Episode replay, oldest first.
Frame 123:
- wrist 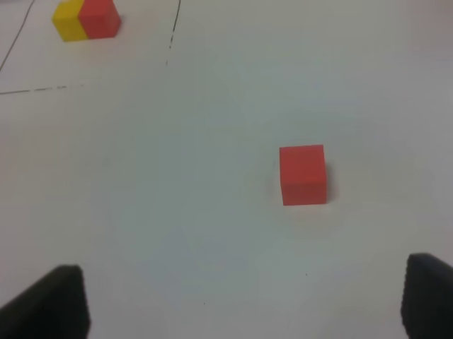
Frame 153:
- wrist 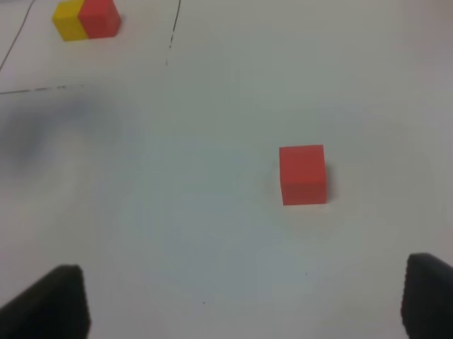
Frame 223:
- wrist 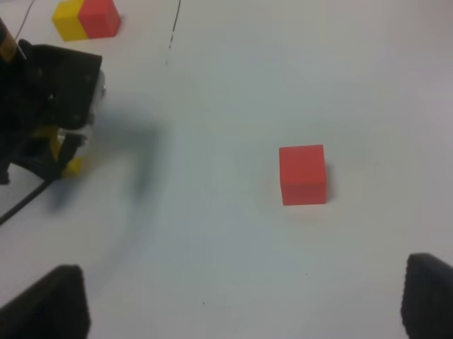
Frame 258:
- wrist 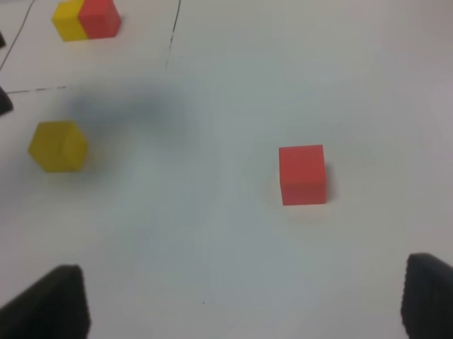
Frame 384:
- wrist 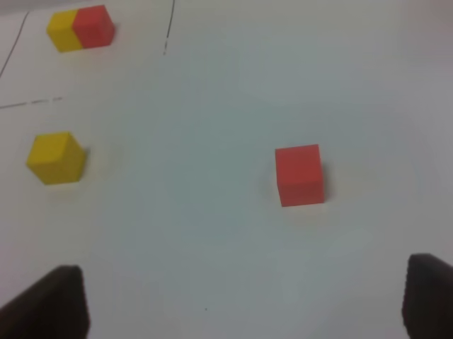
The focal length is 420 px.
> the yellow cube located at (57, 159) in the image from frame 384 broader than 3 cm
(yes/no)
Yes.
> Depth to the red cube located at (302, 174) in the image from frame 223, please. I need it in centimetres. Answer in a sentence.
The camera depth at the red cube located at (302, 174) in the image from frame 223 is 33.9 cm.
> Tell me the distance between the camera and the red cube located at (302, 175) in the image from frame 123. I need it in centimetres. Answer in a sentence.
The estimated depth of the red cube located at (302, 175) in the image from frame 123 from the camera is 33.9 cm.
